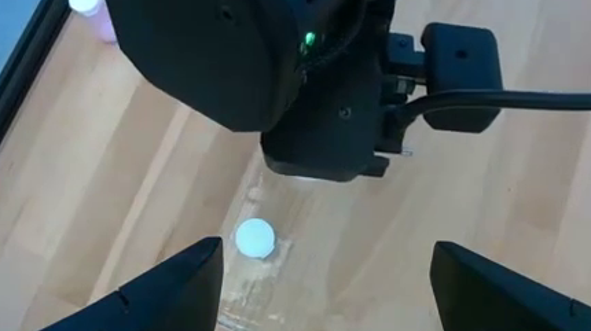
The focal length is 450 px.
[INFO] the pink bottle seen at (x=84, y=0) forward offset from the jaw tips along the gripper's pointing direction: 12.8 inches
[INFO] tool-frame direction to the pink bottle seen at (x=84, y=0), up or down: up
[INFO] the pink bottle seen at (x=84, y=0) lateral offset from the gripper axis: 7.6 inches left
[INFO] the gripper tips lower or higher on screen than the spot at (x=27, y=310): higher
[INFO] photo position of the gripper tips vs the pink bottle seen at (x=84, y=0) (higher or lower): lower
